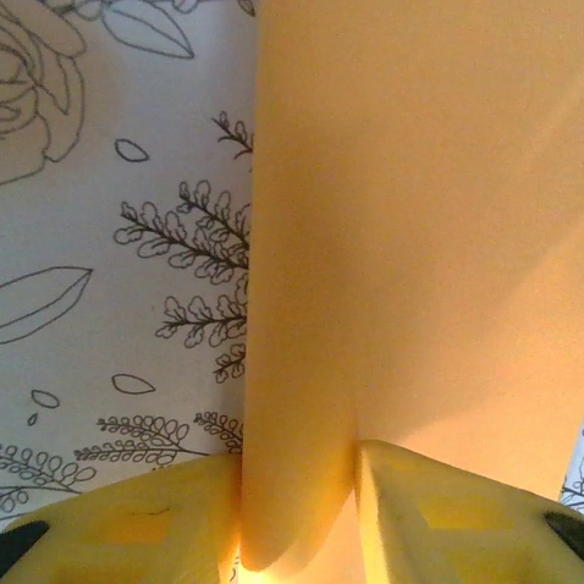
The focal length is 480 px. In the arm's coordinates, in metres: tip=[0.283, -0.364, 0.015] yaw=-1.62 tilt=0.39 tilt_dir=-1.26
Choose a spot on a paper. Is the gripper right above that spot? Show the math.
Paper: at (461, 156)
Where the gripper would land: (294, 465)
Offset right in the image ≈ 0.031 m
Offset up in the image ≈ 0.058 m
Image right, in the arm's axes = (cos(yaw), sin(yaw)) = (cos(-1.62), sin(-1.62)) = (-0.049, -0.999)
Image up, in the arm's axes = (-sin(yaw), cos(yaw)) = (0.999, -0.049)
Move = offset right × image right + offset up × image up = 0.031 × (-0.049, -0.999) + 0.058 × (0.999, -0.049) = (0.056, -0.034) m
Target = tip + move = (0.283, -0.364) + (0.056, -0.034) = (0.339, -0.398) m
Length of the move = √(0.056² + (-0.034)²) = 0.066 m
Lined up (within 0.02 m)? 0.066 ≥ 0.02, so no
